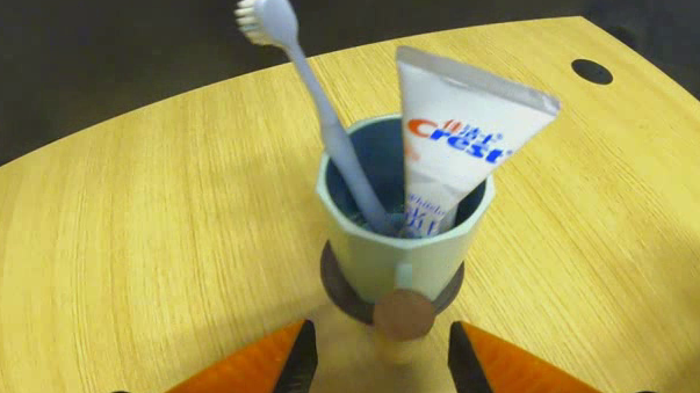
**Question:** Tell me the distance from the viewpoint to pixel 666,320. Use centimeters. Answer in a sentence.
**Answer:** The estimated depth of pixel 666,320 from the camera is 21.8cm.

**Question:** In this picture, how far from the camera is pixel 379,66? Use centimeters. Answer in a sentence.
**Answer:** The camera is separated from pixel 379,66 by 38.7cm.

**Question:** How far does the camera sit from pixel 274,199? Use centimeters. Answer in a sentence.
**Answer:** Looking through the camera, pixel 274,199 is about 30.5cm away.

